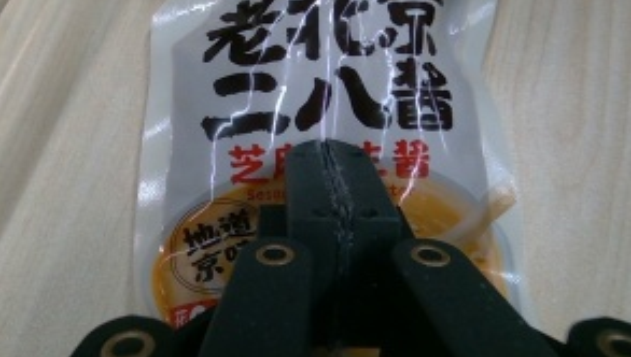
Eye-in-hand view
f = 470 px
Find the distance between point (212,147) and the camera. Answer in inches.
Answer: 4.2in
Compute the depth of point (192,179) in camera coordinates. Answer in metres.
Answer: 0.108m
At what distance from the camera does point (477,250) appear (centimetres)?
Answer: 11.1cm
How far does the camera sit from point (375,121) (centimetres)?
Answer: 10.5cm
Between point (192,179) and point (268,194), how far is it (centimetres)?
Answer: 2.1cm
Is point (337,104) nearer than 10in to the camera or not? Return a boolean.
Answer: True
